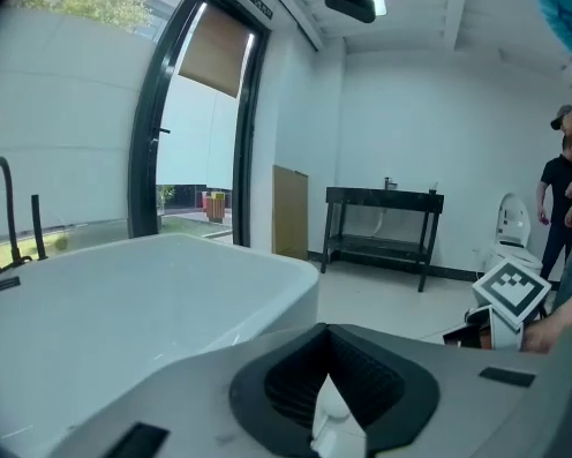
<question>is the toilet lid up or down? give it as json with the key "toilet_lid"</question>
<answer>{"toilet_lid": "up"}</answer>
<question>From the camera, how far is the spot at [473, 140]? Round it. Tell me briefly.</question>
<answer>1.1 m from the camera.</answer>
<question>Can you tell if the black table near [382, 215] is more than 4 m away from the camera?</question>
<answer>no</answer>
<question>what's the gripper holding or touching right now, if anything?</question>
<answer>it doesn't look like it's clearly holding anything, though a white pointed piece shows at the bottom by the black opening.</answer>
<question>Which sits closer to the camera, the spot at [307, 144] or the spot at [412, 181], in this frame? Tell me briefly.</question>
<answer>the spot at [412, 181]</answer>
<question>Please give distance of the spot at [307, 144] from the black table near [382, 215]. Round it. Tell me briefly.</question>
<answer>approx 1.2 m</answer>
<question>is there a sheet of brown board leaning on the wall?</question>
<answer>yes, near the door</answer>
